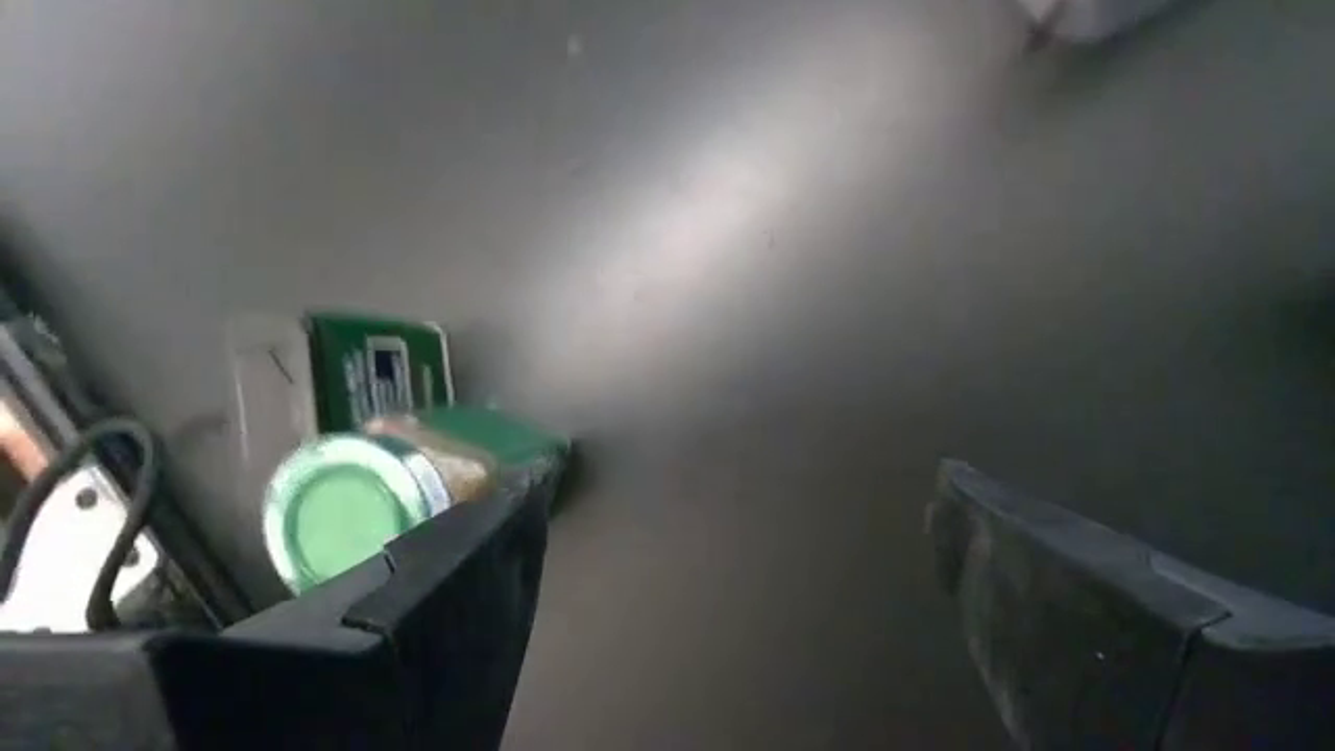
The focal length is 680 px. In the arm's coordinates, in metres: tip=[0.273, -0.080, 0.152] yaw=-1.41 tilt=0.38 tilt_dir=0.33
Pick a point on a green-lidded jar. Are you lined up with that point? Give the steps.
Green-lidded jar: pixel (345, 507)
Going straight down, the gripper lands at: (727, 443)
Gap right in the picture ≈ -0.103 m
Gap up in the picture ≈ -0.013 m
Picture right, in the arm's axes = (cos(yaw), sin(yaw)) = (cos(-1.41), sin(-1.41)) = (0.160, -0.987)
Picture up, in the arm's axes = (-sin(yaw), cos(yaw)) = (0.987, 0.160)
Move = gap right × picture right + gap up × picture up = -0.103 × (0.160, -0.987) + (-0.013) × (0.987, 0.160) = (-0.029, 0.100) m
New position = tip + move = (0.273, -0.080) + (-0.029, 0.100) = (0.244, 0.020) m
Length of the move = √((-0.029)² + 0.100²) = 0.104 m
Lined up (within 0.02 m)? 0.104 ≥ 0.02, so no
